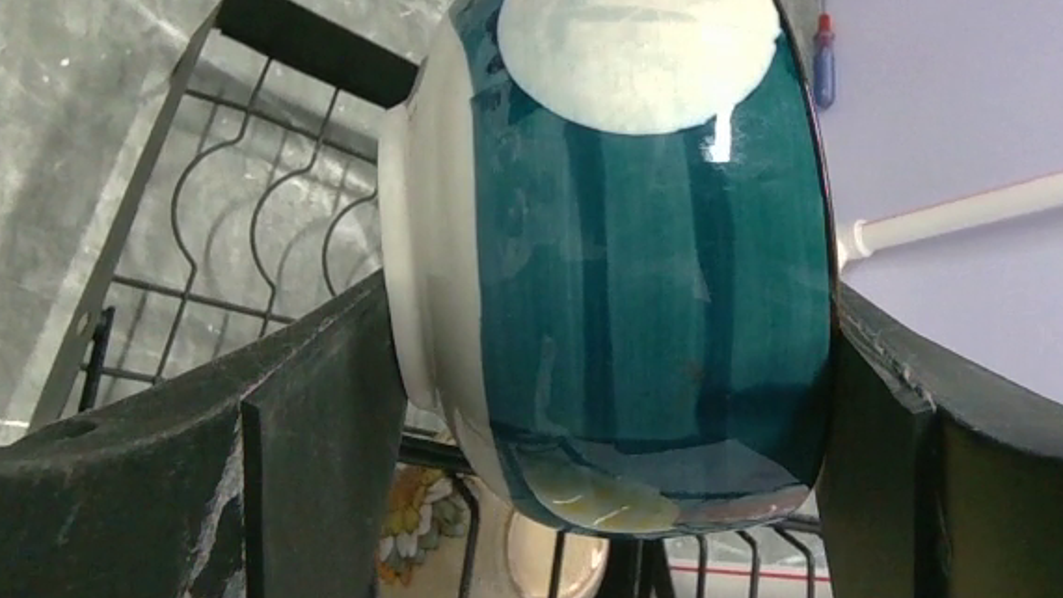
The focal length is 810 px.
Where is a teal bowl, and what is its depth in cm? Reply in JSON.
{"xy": [607, 241], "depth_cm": 10.7}
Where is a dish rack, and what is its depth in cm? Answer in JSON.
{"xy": [246, 228], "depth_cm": 38.9}
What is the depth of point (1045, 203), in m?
0.61
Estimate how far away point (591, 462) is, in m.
0.12
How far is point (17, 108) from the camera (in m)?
0.34
